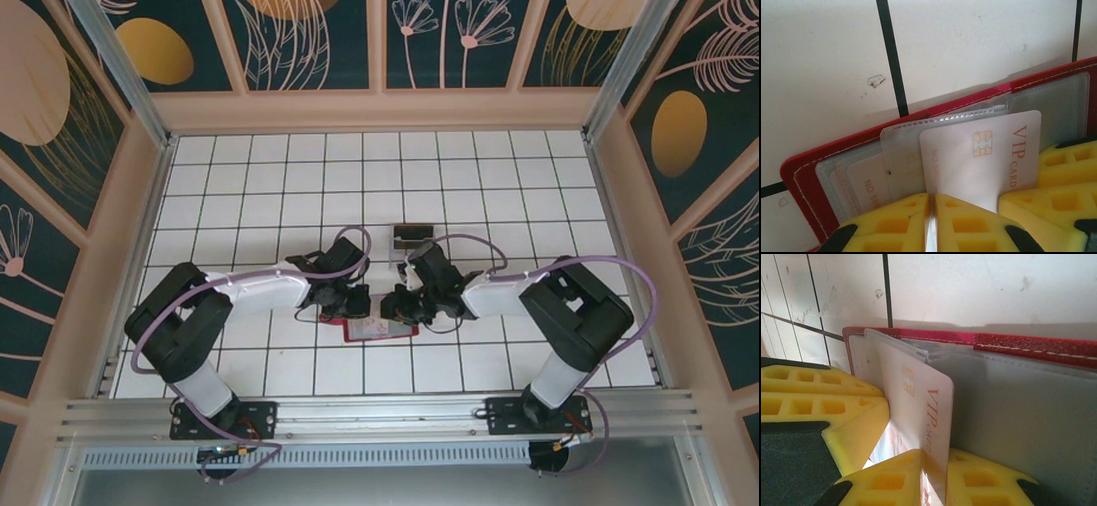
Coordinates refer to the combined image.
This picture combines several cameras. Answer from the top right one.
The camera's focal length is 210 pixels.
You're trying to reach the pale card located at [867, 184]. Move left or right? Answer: left
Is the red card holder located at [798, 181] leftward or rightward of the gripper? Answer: left
